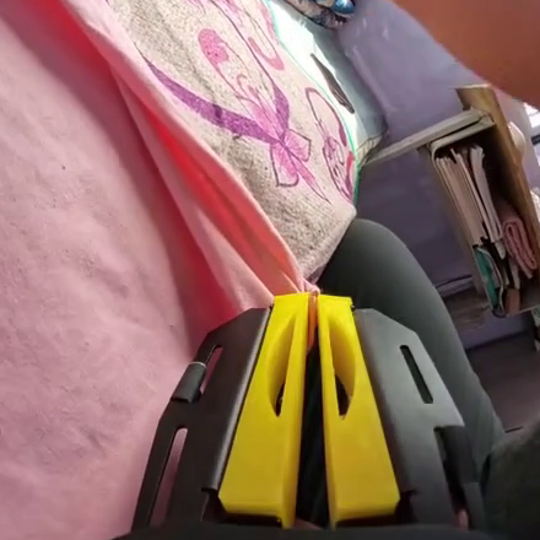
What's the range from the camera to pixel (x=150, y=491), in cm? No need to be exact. Close to 7 cm.
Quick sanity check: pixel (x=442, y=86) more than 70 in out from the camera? Nope
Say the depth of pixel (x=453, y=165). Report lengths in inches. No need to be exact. Looks like 29 in.
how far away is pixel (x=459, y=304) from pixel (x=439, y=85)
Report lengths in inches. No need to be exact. About 32 in, straight-line.
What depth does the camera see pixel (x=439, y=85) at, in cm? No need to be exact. Its depth is about 102 cm.
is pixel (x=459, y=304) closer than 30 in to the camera Nope
